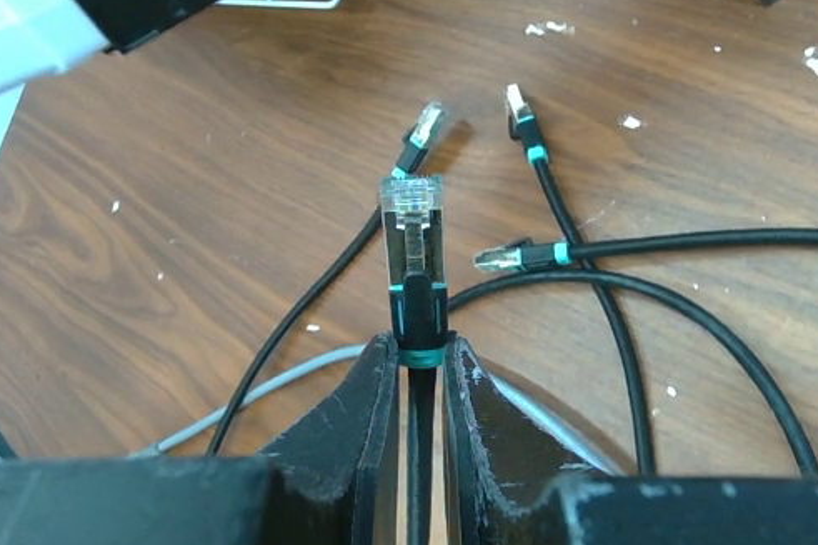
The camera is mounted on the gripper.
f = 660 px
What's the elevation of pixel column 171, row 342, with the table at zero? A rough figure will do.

~0 cm.

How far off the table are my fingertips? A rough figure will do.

~16 cm.

